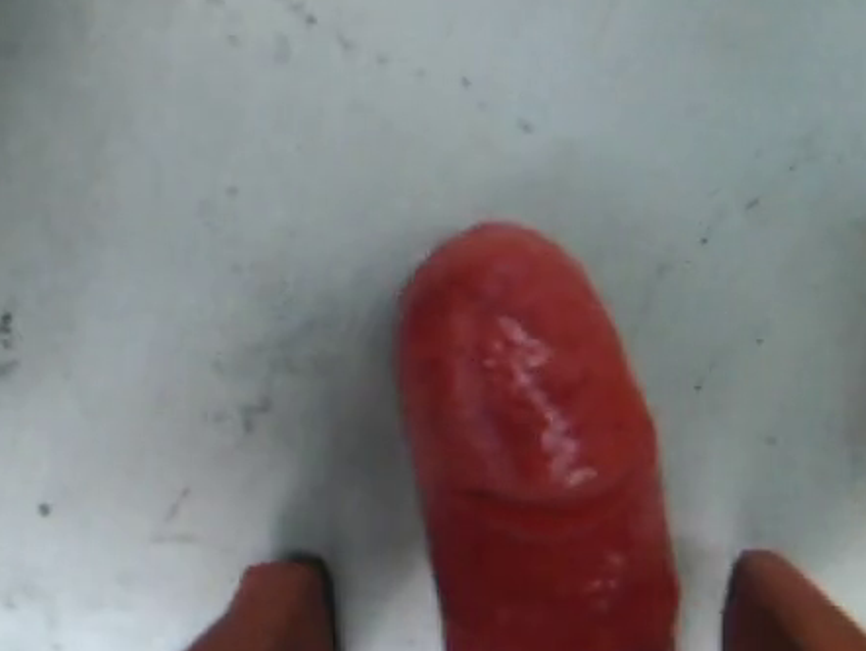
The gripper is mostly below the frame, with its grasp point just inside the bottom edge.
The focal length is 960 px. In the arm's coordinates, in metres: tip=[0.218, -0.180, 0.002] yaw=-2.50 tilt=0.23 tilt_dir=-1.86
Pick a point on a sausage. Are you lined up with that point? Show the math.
Sausage: at (541, 597)
Where the gripper would land: (531, 631)
Gap right in the picture ≈ -0.002 m
Gap up in the picture ≈ 0.013 m
Picture right, in the arm's axes = (cos(yaw), sin(yaw)) = (cos(-2.50), sin(-2.50)) = (-0.801, -0.598)
Picture up, in the arm's axes = (-sin(yaw), cos(yaw)) = (0.598, -0.801)
Move = gap right × picture right + gap up × picture up = -0.002 × (-0.801, -0.598) + 0.013 × (0.598, -0.801) = (0.009, -0.009) m
Goal = tip + move = (0.218, -0.180) + (0.009, -0.009) = (0.227, -0.189) m
Length of the move = √(0.009² + (-0.009)²) = 0.013 m
Lined up (within 0.02 m)? 0.013 < 0.02, so yes
